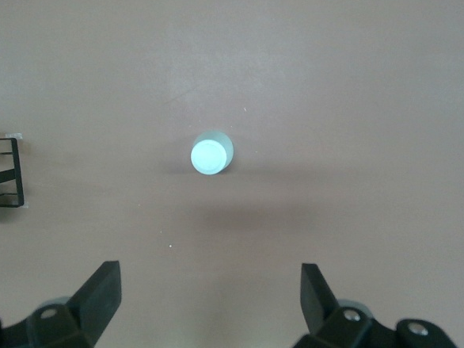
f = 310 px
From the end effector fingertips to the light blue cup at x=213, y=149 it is 326 millimeters.
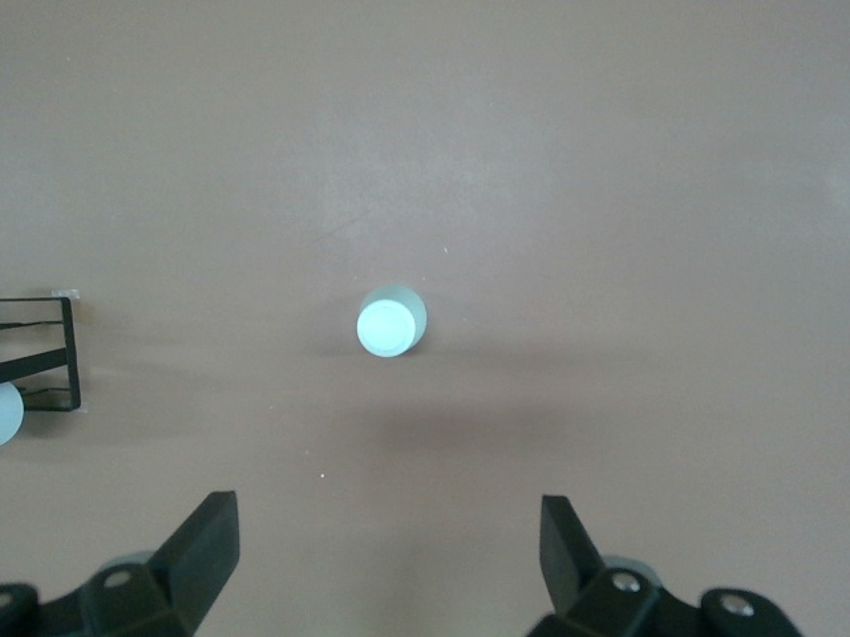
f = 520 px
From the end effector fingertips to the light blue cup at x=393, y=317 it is 335 millimeters.
